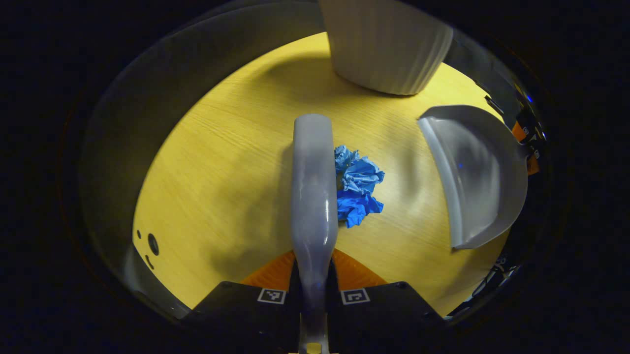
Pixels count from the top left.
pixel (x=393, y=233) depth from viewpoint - 6.3 inches
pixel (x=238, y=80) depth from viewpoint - 10.7 inches
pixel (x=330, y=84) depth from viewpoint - 9.3 inches
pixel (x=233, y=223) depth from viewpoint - 7.0 inches
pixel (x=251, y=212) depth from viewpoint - 7.1 inches
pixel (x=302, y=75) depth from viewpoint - 10.0 inches
